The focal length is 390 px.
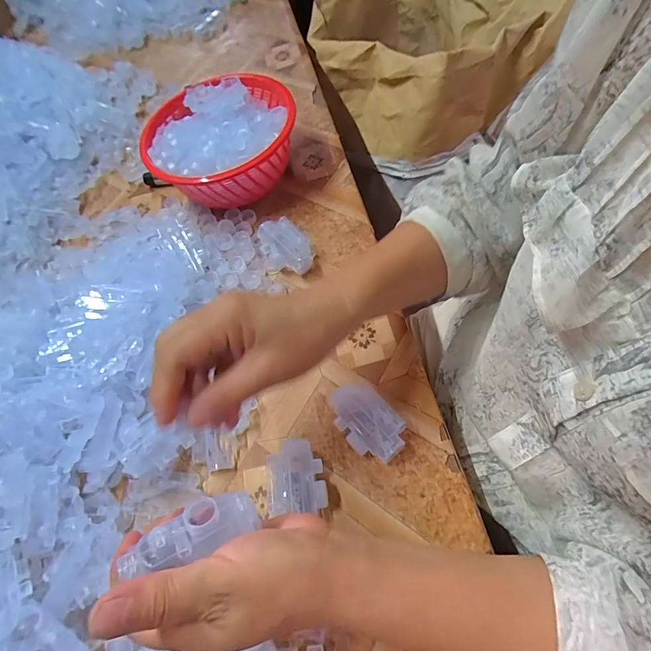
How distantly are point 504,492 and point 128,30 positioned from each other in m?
0.938

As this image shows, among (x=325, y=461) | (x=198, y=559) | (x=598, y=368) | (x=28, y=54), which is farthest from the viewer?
(x=28, y=54)

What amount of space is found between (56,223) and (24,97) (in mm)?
227

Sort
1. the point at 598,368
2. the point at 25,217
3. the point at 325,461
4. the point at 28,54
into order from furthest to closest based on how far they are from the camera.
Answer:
1. the point at 28,54
2. the point at 25,217
3. the point at 325,461
4. the point at 598,368

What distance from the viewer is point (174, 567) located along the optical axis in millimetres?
192

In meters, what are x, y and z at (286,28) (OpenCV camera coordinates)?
(-0.066, -0.499, 0.662)

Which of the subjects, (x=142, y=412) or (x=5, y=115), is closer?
(x=142, y=412)

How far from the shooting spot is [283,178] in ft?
1.615

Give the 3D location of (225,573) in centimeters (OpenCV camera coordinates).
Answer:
(-4.8, 11.8, 18.8)

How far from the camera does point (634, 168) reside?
0.185 m

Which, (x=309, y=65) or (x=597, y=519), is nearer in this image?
(x=597, y=519)

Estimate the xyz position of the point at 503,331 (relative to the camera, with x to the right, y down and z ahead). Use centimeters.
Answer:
(13.2, 0.4, 29.2)

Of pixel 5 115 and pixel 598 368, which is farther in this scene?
pixel 5 115

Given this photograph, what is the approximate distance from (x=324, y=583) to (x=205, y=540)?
0.210ft

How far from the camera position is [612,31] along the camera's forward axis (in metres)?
0.190

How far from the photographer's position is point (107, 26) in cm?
72.5

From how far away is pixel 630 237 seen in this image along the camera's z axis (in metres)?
0.191

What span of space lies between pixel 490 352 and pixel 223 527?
22.7cm

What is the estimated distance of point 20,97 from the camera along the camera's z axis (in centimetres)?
57.7

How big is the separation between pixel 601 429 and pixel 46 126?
2.453 ft

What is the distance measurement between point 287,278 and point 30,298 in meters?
0.284

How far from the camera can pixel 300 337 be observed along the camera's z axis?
0.241 m

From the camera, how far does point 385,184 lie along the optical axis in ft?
2.490
